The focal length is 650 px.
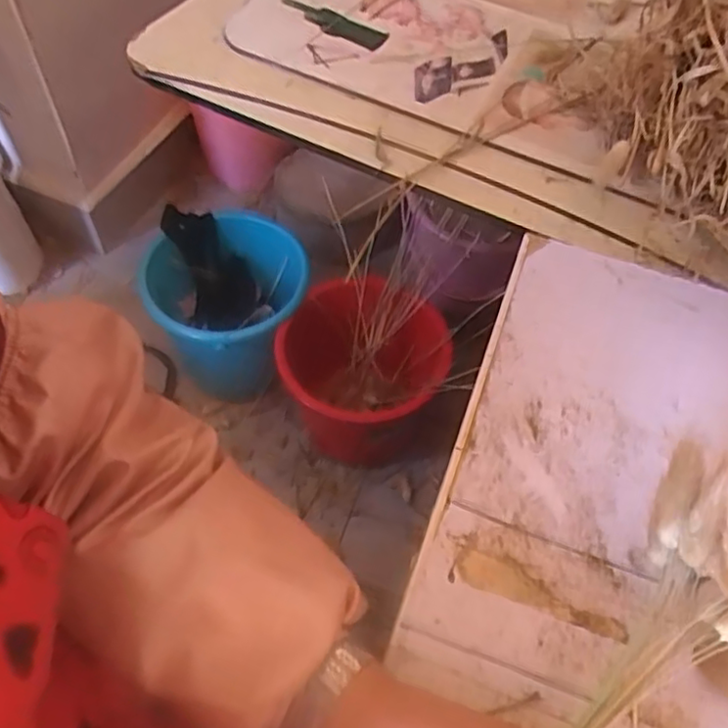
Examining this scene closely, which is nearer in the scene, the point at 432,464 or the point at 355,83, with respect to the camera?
the point at 355,83

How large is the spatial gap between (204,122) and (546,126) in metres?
0.698

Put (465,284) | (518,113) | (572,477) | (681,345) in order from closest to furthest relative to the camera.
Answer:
1. (572,477)
2. (681,345)
3. (518,113)
4. (465,284)

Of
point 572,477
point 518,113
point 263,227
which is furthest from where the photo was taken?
point 263,227

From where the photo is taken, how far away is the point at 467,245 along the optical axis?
903 mm

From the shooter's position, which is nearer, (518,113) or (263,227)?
(518,113)

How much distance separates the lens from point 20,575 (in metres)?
0.202

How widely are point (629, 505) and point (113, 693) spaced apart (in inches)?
11.29

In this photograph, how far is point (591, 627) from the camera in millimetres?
337

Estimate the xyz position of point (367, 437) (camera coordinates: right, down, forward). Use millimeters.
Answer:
(5, 108, 950)

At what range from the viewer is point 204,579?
0.905 feet

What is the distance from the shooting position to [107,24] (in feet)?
3.486

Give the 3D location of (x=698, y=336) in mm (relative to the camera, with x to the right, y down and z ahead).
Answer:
(229, -19, 445)

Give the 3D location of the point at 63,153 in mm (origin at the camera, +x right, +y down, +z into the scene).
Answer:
(-442, -310, 954)

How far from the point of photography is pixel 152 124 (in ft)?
3.649

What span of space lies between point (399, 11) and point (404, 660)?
25.82 inches

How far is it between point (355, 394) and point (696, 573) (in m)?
0.621

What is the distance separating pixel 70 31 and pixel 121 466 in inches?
40.76

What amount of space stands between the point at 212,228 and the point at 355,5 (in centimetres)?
35.6

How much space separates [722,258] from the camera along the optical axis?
0.537 metres

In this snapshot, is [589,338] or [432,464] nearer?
[589,338]

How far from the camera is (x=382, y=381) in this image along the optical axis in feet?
2.860

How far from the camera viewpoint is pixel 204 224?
90.9 cm
